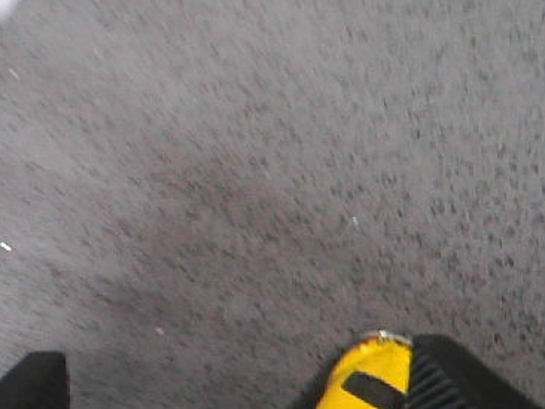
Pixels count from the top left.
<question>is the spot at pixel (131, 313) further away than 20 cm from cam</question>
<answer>Yep.</answer>
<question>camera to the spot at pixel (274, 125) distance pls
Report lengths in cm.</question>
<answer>38.1 cm.</answer>
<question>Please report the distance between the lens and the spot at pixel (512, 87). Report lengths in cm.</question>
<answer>33.1 cm.</answer>
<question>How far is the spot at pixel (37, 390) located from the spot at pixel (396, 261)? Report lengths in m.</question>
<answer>0.254 m.</answer>
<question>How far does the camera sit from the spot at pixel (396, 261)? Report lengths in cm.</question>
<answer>33.5 cm.</answer>
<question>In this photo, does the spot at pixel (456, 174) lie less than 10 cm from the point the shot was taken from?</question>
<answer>Nope.</answer>
